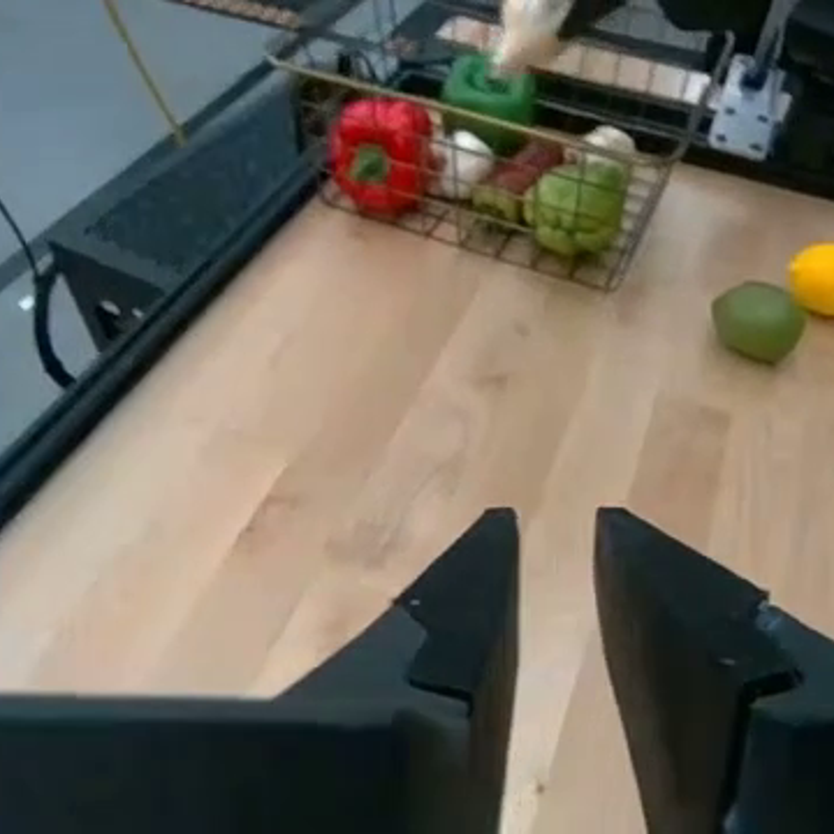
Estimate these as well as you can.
From what you can see, is the round green lime-like fruit seen at (754, 311) narrow enough to fit between fingers opened to 2 centimeters? No
Picture the camera frozen in place: which way must the round green lime-like fruit seen at (754, 311) move to reach the horizontal centre of the image? Left
